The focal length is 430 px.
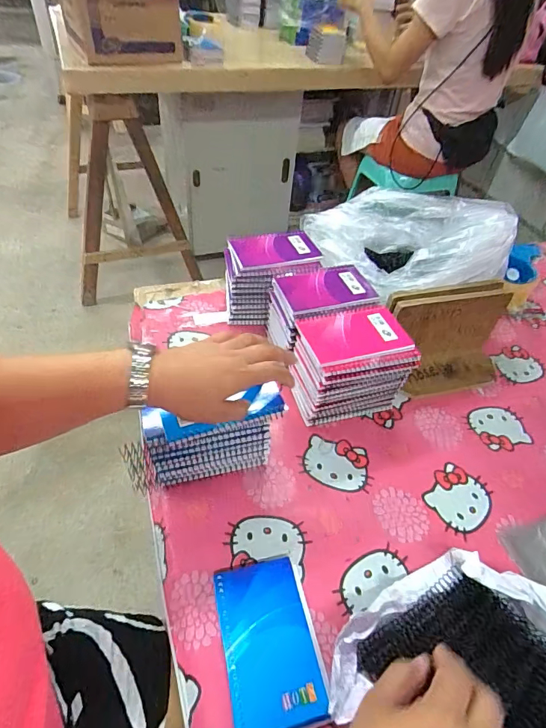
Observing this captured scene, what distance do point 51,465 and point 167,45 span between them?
1265mm

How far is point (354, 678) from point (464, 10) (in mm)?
1445

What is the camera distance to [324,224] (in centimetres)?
69.9

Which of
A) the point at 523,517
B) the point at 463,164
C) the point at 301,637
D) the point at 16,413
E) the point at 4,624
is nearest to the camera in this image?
the point at 4,624

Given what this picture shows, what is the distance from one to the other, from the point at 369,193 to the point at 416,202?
0.258ft

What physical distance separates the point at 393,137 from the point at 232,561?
1.41 m

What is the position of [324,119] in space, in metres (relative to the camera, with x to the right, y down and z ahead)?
(0.221, -1.055, 1.831)

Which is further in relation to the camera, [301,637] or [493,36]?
[493,36]

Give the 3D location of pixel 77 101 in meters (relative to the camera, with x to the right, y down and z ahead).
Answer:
(-0.808, -1.086, 1.756)

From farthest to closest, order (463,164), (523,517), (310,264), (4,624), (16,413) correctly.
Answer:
(463,164)
(310,264)
(523,517)
(16,413)
(4,624)

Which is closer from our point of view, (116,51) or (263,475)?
(263,475)

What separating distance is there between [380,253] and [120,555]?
37.90 inches

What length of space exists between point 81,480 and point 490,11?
1.67 meters

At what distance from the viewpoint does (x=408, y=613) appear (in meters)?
0.42

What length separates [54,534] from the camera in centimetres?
114.9

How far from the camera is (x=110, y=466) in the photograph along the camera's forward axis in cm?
125.0

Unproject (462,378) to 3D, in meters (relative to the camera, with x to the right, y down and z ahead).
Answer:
(0.289, 0.022, 0.648)

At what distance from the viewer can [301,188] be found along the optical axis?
2093 mm

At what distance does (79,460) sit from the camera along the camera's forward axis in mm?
1264

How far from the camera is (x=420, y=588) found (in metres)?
0.43

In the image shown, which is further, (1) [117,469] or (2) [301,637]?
(1) [117,469]

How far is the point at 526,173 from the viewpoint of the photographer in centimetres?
174.7

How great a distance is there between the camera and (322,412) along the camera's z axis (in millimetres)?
564
